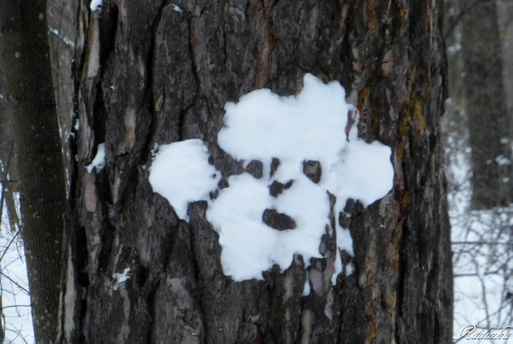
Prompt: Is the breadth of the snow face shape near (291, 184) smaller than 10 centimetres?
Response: no

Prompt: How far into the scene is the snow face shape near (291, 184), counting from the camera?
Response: 84.8 centimetres.

